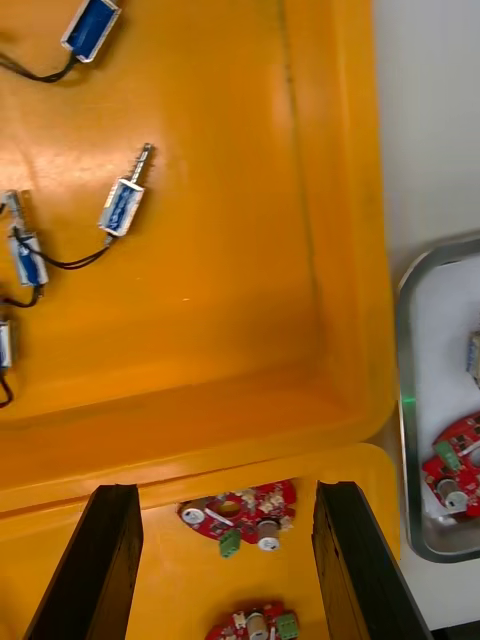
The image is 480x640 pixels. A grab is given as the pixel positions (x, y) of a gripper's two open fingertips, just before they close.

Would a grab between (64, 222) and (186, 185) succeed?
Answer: Yes

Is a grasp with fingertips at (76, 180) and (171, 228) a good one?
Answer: Yes

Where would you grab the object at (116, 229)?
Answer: [[101, 173], [162, 203]]

